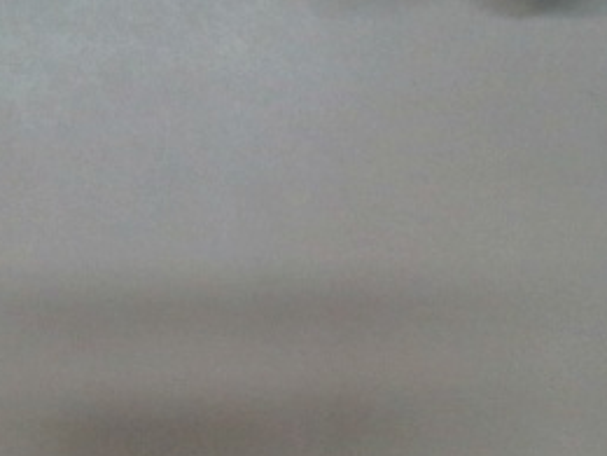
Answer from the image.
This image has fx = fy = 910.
(1) Report the depth value at the spot at (157, 305). A rough figure will do.
Solution: 54 cm
(2) Find the distance between the spot at (524, 342) and the camera. A rough figure will do.
Solution: 58 cm
(3) So how far away from us is the spot at (402, 76) in this picture? A rough figure will do.
Solution: 55 cm
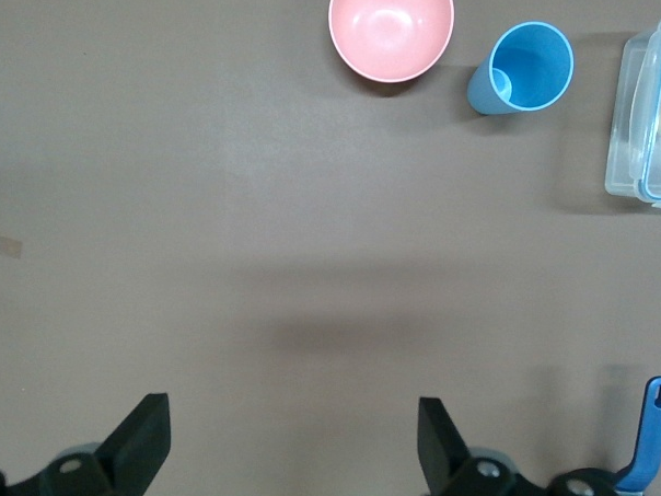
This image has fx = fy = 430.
(4) Report the depth value at the spot at (92, 111). A rough figure will do.
Solution: 51 cm
(5) Find the distance between the spot at (519, 301) and the camera. A rough figure will do.
Solution: 56 cm
(6) So how far away from us is the spot at (200, 262) in this picture? A rough figure will do.
Solution: 54 cm
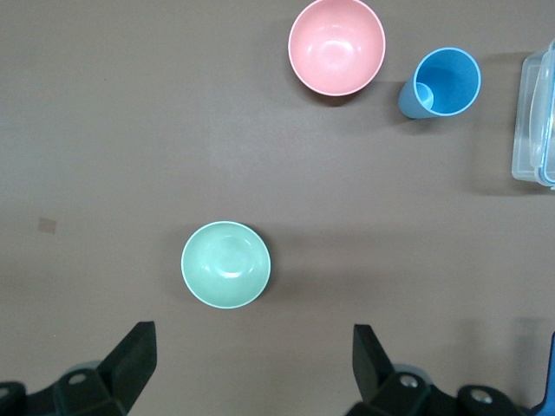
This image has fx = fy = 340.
(7) Report the depth value at the spot at (88, 295). A rough figure will do.
Solution: 57 cm
(8) Find the distance between the spot at (153, 363) and the camera. A rough figure will do.
Solution: 15 cm
(9) So how far away from us is the spot at (224, 380) in this picture? A rough figure will do.
Solution: 58 cm
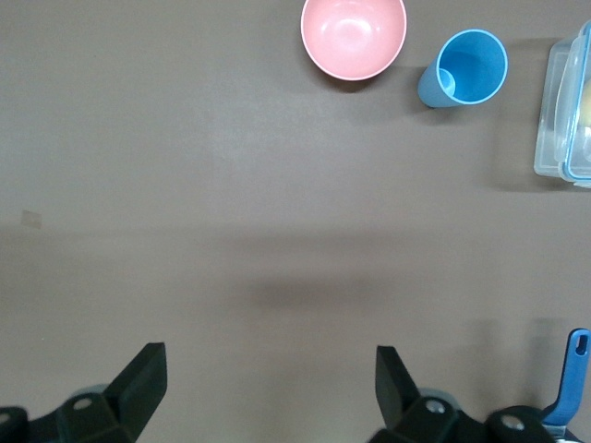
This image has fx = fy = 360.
(10) Report the depth value at the spot at (137, 88). A rough figure will do.
Solution: 51 cm
(11) Find the distance between the spot at (282, 152) and the camera. A rough figure will do.
Solution: 53 cm
(12) So how far away from us is the spot at (477, 223) in this picture? A rough figure will do.
Solution: 55 cm
